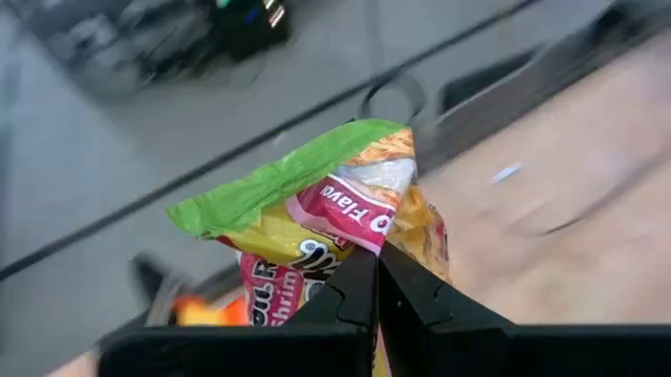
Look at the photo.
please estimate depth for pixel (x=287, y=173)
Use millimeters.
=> 112 mm
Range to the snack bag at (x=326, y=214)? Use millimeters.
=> 105 mm
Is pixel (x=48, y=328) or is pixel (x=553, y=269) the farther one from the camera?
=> Pixel (x=48, y=328)
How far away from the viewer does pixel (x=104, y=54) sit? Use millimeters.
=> 2276 mm
